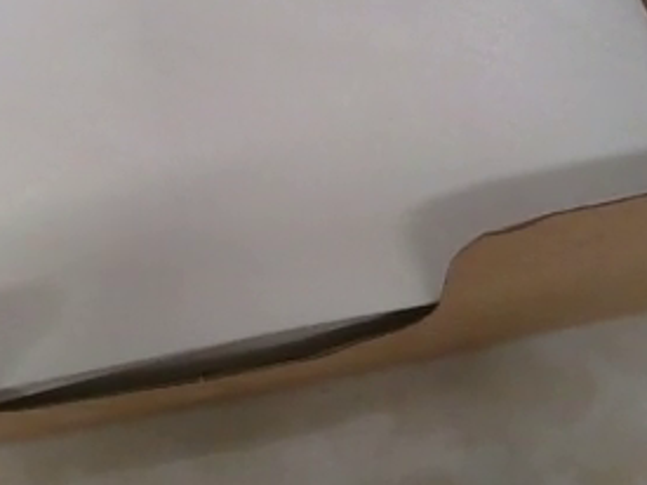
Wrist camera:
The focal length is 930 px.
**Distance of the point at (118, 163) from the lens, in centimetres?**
I'd say 17.4 cm.

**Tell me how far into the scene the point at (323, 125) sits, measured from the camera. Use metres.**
Roughly 0.179 m.

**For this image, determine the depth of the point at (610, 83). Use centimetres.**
Somewhere near 18.4 cm.

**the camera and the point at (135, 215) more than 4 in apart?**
Yep

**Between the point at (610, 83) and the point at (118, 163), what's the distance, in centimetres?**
Somewhere around 9.6 cm.

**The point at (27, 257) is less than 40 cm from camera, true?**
Yep

